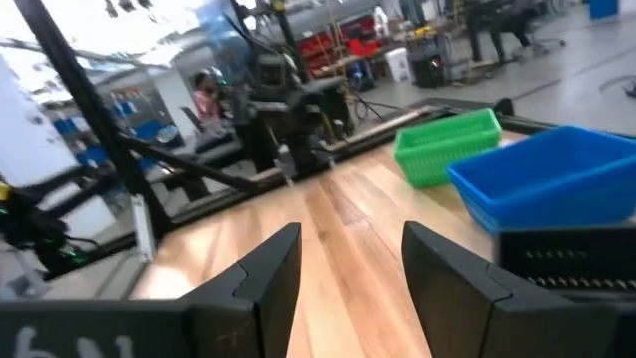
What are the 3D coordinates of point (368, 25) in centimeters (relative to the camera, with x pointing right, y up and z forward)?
(66.0, 200.1, 420.9)

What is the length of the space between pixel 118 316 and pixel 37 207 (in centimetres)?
85.8

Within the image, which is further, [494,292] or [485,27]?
[485,27]

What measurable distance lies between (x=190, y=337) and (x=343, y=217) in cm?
51.4

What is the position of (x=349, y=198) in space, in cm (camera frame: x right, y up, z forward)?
(5.9, -3.6, 60.2)

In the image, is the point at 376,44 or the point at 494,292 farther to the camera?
the point at 376,44

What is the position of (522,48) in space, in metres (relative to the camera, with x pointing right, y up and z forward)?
(2.728, 1.741, 4.253)

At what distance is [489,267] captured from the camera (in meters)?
0.071

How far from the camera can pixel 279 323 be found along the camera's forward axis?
76 mm

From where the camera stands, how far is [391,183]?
599 millimetres

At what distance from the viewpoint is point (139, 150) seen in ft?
2.386

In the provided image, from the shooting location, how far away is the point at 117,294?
0.566 m

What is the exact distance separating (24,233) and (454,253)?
888mm

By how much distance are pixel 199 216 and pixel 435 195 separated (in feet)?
1.790

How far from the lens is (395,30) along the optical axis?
421.8cm

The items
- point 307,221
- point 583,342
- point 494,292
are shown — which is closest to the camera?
point 583,342

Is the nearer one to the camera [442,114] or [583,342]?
[583,342]

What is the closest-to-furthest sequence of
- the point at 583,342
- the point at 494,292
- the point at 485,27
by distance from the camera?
the point at 583,342, the point at 494,292, the point at 485,27

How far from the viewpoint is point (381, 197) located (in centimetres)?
56.1

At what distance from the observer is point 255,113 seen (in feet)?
1.897

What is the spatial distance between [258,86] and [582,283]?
1.830 feet

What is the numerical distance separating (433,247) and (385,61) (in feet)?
15.161

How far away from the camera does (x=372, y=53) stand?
4.299m
